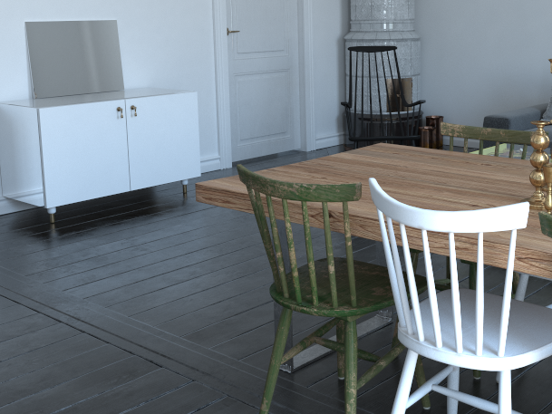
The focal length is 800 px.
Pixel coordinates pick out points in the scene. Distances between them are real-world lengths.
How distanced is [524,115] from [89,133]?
10.4 feet

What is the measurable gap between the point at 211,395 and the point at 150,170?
9.59 feet

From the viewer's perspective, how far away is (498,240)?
1.91 meters

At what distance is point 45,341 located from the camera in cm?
331

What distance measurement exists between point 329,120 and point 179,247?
3.40m

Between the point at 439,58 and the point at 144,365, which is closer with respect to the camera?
the point at 144,365

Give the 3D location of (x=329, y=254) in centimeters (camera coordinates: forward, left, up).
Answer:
(222, -15, -13)

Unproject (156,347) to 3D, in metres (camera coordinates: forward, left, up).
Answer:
(3.18, 0.46, -0.54)

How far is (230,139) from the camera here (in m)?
6.68

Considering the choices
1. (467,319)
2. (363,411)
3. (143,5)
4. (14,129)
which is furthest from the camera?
(143,5)

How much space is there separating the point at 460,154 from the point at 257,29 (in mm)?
4076

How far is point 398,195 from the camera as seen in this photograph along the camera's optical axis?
2.44 meters

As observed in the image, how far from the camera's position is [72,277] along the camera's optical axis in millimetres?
4064

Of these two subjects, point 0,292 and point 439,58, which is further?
point 439,58

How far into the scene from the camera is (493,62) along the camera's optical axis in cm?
699

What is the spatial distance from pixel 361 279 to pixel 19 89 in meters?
3.57

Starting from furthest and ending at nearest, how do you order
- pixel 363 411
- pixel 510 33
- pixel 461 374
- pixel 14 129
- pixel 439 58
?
pixel 439 58 > pixel 510 33 > pixel 14 129 > pixel 461 374 > pixel 363 411

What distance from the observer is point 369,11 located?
7.10 metres

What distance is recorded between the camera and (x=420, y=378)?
2574mm

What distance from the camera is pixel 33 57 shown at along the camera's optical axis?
5.34 meters

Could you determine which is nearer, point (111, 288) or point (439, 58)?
point (111, 288)

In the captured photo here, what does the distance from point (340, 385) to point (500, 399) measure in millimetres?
899

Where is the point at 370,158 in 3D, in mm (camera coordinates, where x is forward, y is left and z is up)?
(3043, -362, 184)
